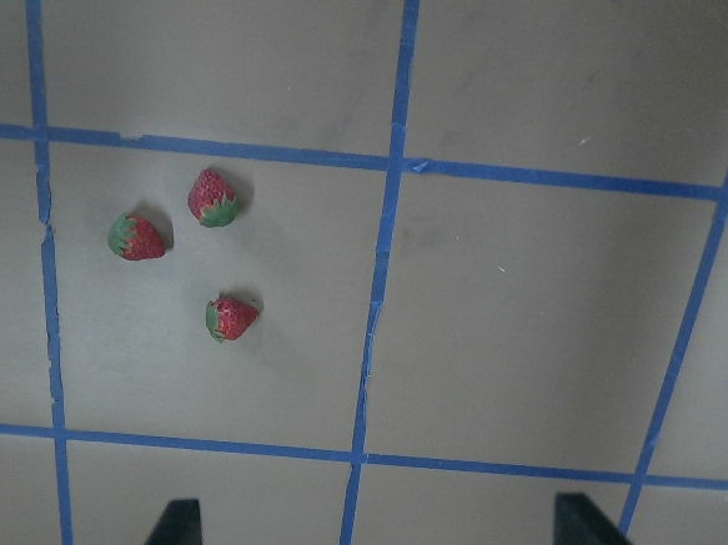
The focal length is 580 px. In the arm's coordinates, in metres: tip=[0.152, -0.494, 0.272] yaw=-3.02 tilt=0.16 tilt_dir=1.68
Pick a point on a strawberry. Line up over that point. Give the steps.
Strawberry: pixel (212, 202)
Spot straight below the gripper: (350, 281)
Offset right in the image ≈ -0.089 m
Offset up in the image ≈ 0.063 m
Image right, in the arm's axes = (cos(yaw), sin(yaw)) = (cos(-3.02), sin(-3.02)) = (-0.993, -0.121)
Image up, in the arm's axes = (-sin(yaw), cos(yaw)) = (0.121, -0.993)
Move = offset right × image right + offset up × image up = -0.089 × (-0.993, -0.121) + 0.063 × (0.121, -0.993) = (0.096, -0.052) m
New position = tip + move = (0.152, -0.494) + (0.096, -0.052) = (0.248, -0.546) m
Length of the move = √(0.096² + (-0.052)²) = 0.109 m
Lined up before the move (within 0.02 m)? 0.109 ≥ 0.02, so no
